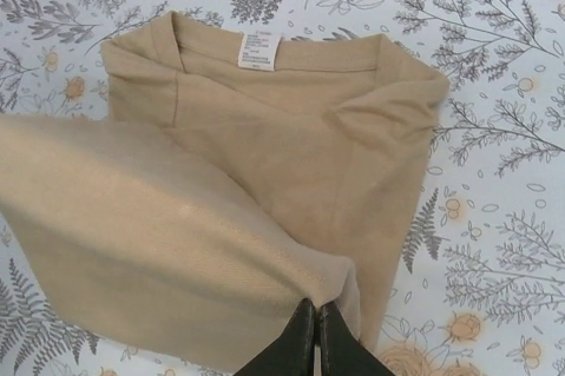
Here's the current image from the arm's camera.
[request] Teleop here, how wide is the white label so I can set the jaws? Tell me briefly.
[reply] Side to side, the width of the white label is about 29 millimeters.
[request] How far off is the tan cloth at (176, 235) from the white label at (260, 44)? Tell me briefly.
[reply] From the white label at (260, 44) to the tan cloth at (176, 235) it is 245 millimeters.
